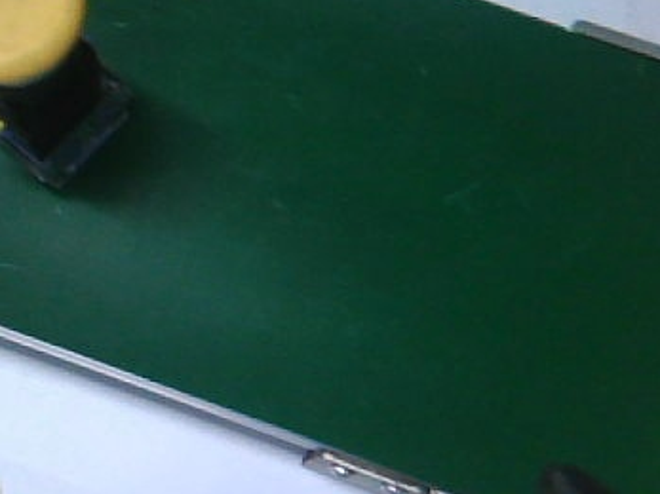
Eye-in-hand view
- lens-to-surface at column 558, row 384 distance: 27.6 cm
- camera-to-yellow button at column 16, row 42 distance: 19.9 cm
- the yellow button at column 16, row 42–the surface at column 96, row 189 distance: 8.0 cm
- the surface at column 38, row 312 depth estimate: 26.4 cm
- camera depth of the surface at column 18, row 78: 20.2 cm
- the surface at column 96, row 189 depth value: 27.4 cm
